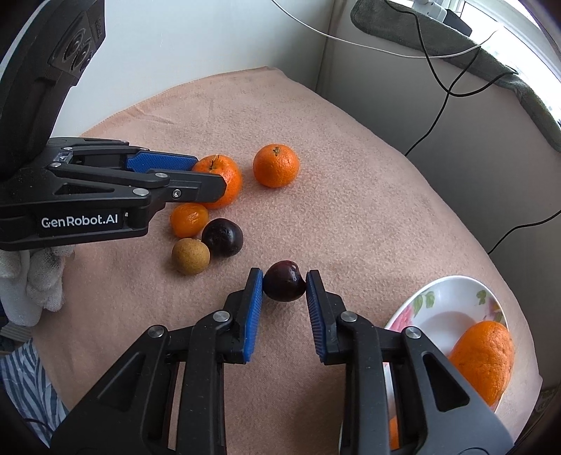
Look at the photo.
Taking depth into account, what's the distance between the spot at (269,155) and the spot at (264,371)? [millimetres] About 151 mm
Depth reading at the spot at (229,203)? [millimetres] About 159 mm
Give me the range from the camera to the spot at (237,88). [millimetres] About 263 mm
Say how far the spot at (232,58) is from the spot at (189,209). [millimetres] About 284 mm
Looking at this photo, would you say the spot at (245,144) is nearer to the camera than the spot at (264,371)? No
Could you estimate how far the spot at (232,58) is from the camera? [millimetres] About 268 mm
